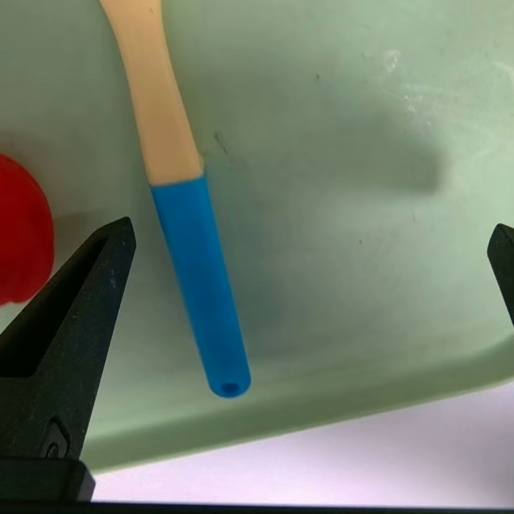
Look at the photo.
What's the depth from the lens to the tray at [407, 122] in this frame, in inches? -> Approx. 5.0 inches
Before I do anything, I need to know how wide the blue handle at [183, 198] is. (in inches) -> Approx. 0.5 inches
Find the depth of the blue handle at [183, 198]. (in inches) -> Approx. 4.6 inches
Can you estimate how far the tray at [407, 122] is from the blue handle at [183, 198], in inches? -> Approx. 2.5 inches
